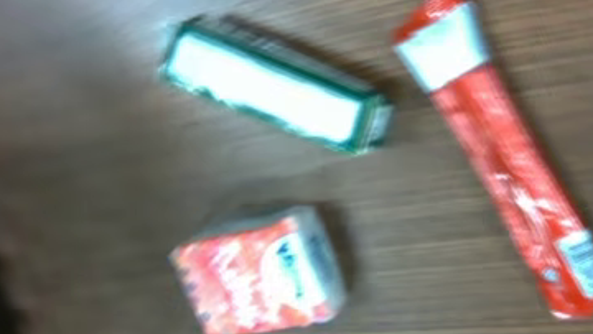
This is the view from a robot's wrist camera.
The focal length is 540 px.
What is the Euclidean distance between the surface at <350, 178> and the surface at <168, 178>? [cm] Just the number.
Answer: 10.2
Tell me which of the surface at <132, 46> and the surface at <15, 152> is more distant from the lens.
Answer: surface at <15, 152>
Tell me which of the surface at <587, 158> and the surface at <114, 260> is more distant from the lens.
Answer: surface at <114, 260>
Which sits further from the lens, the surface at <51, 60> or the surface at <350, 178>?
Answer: surface at <51, 60>
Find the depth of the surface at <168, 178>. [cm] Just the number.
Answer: 30.0
